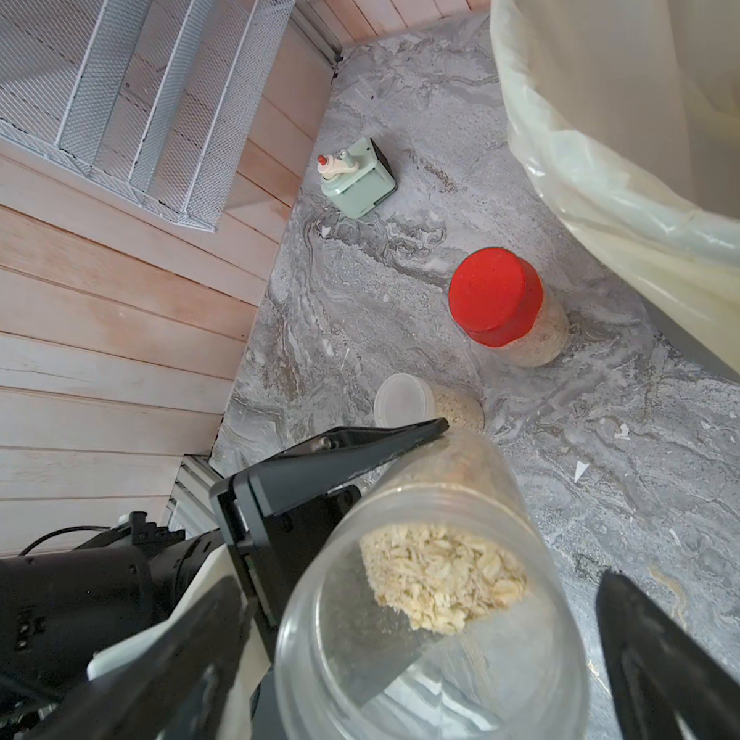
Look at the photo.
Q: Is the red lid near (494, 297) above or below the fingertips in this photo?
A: The red lid near (494, 297) appears above the fingertips in the photo.
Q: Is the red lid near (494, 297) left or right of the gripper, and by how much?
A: In the left-right direction, the red lid near (494, 297) is displaced from the claw by 4.8 centimeters to the right.
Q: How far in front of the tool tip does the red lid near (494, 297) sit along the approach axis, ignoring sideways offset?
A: The gripper's remaining advance to be level with the red lid near (494, 297) is 23.7 centimeters.
